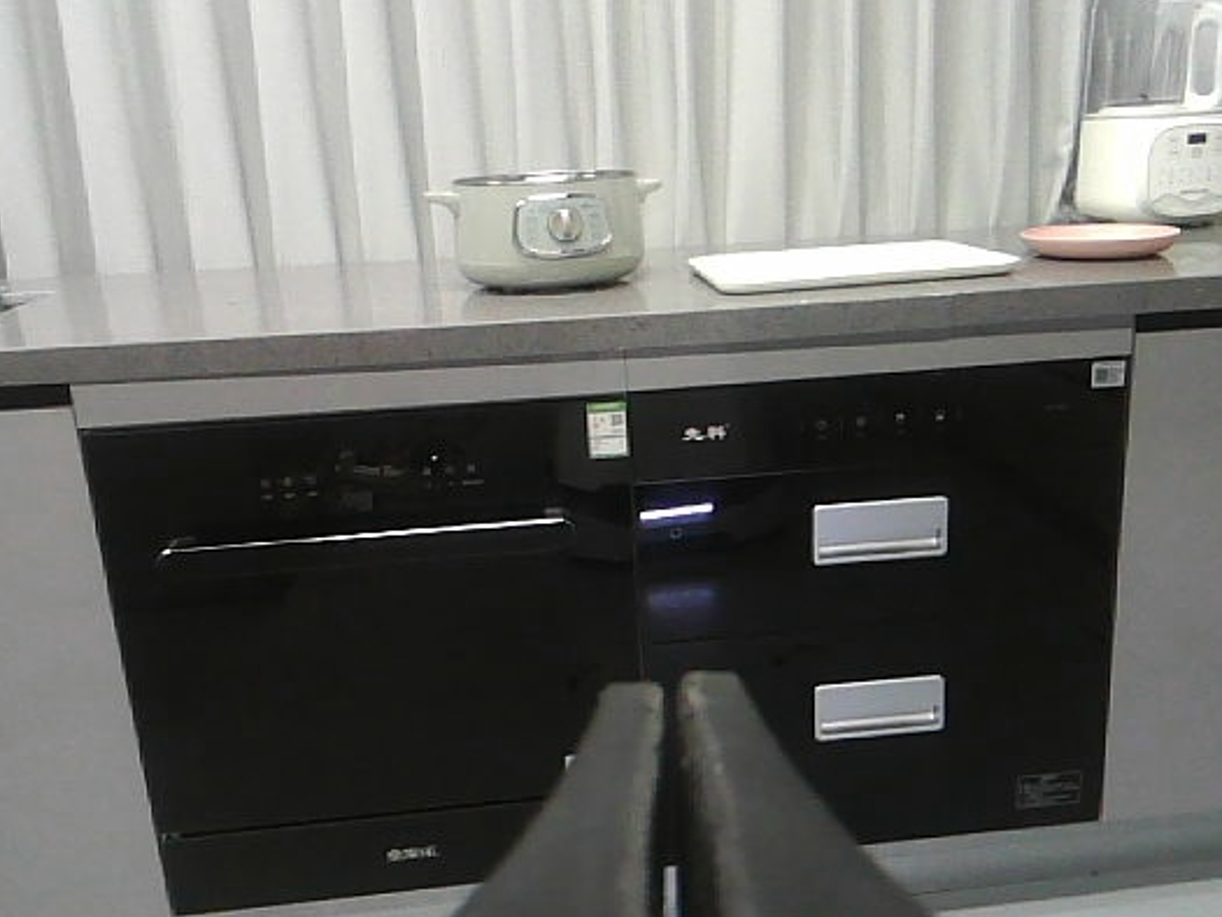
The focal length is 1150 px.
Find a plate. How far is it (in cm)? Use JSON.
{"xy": [1102, 240], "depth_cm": 144.4}
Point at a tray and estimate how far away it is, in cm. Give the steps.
Position in the image: (853, 266)
Edges: (697, 276), (1016, 255)
Span in pixels = sqrt((1016 - 697)**2 + (276 - 255)**2) = 320 px
Actual span ~ 39.4 cm
Depth = focal length * actual span / span in pixels = 1150 * 39.4 / 320 = 141.6 cm
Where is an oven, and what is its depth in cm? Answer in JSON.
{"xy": [352, 631], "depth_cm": 134.5}
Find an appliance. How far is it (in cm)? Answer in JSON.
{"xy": [1160, 101], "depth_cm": 177.1}
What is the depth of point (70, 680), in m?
1.293
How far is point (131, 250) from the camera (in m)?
1.812
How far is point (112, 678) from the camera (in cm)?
129.8
